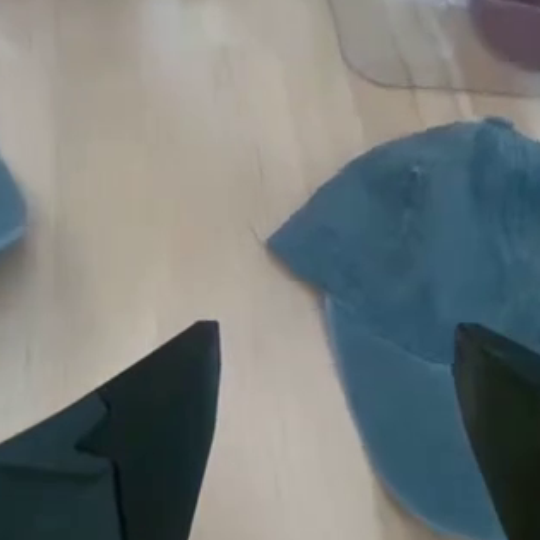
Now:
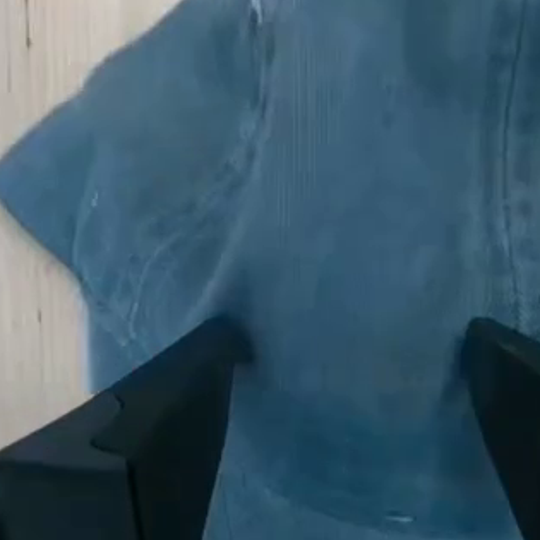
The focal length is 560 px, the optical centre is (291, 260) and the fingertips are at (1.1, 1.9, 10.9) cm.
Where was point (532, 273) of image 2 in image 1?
[533, 269]
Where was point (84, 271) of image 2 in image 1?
[328, 283]
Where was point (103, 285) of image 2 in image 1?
[342, 286]
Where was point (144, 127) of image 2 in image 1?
[353, 218]
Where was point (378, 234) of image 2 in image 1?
[466, 255]
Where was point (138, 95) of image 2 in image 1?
[345, 204]
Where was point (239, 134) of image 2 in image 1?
[403, 218]
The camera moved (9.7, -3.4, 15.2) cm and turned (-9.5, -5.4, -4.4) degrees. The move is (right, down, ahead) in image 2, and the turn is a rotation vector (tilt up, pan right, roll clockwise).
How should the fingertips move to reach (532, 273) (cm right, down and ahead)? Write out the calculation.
Same point in image 1: (533, 269)
Lens distortion: small
Corrected for the turn = (533, 269) rotated by (9.5, 5.4, 4.4) degrees = (603, 196)
Disparity in y = 196 - 273 = -77 px
Pixels from centre = 196 - 260 = -64 px
Depth = (focal length * move down - pixels from centre * move ahead) / disparity = (560 * (-3.4) - (-64) * 15.2) / (-77) = (-1904 - (-972.8)) / (-77) = -931.2 / (-77) = 12.1 cm
Right of the camera = (x - centre x) * depth / focal length = (532 - 291) * 12.1 / 560 = 5.2 cm
Down from the camera = (y - centre y) * depth / focal length = (273 - 260) * 12.1 / 560 = 0.3 cm
From the fingertips = (right, down, depth) - fingertips = (5.2, 0.3, 12.1) - (1.1, 1.9, 10.9) = (4.1, -1.6, 1.2) cm
Between the fingers? no
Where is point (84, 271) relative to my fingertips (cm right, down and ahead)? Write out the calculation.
Same point in image 1: (328, 283)
Lens distortion: small
Corrected for the turn = (328, 283) rotated by (9.5, 5.4, 4.4) degrees = (384, 194)
Disparity in x = 384 - 84 = 300 px
Pixels from centre = 384 - 291 = 93 px
Depth = (focal length * move right - pixels from centre * move ahead) / disparity = (560 * 9.7 - 93 * 15.2) / 300 = (5432 - 1413.6) / 300 = 4018.4 / 300 = 13.4 cm
Right of the camera = (x - centre x) * depth / focal length = (84 - 291) * 13.4 / 560 = -5.0 cm
Down from the camera = (y - centre y) * depth / focal length = (271 - 260) * 13.4 / 560 = 0.3 cm
From the fingertips = (right, down, depth) - fingertips = (-5.0, 0.3, 13.4) - (1.1, 1.9, 10.9) = (-6.1, -1.6, 2.5) cm
Between the fingers? no
